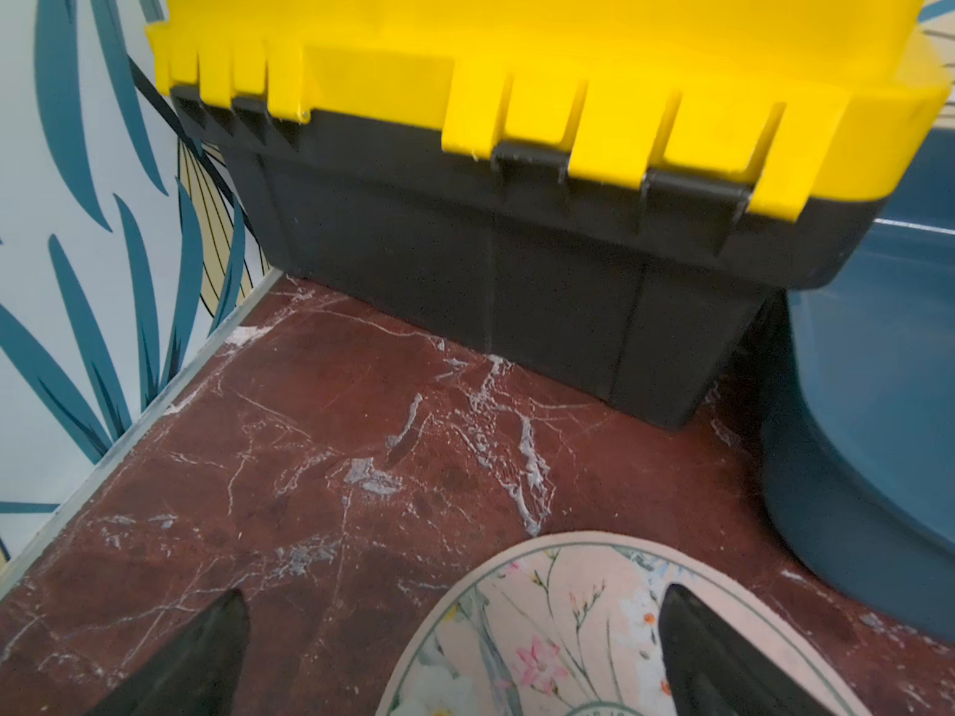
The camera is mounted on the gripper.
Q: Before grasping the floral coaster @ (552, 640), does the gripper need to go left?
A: No.
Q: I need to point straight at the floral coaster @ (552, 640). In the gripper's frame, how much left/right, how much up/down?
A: Right: 4.0 centimeters / down: 7.6 centimeters.
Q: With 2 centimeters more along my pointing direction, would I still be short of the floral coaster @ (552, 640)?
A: Yes.
